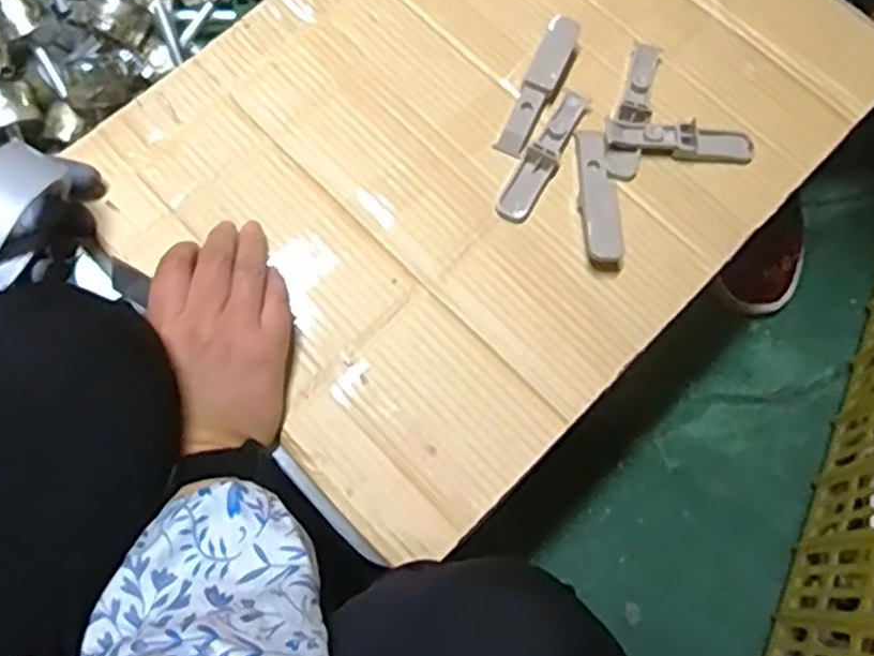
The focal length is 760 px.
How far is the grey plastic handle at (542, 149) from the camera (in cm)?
48.7
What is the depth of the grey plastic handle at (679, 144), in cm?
49.9
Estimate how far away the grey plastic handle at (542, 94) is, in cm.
50.0
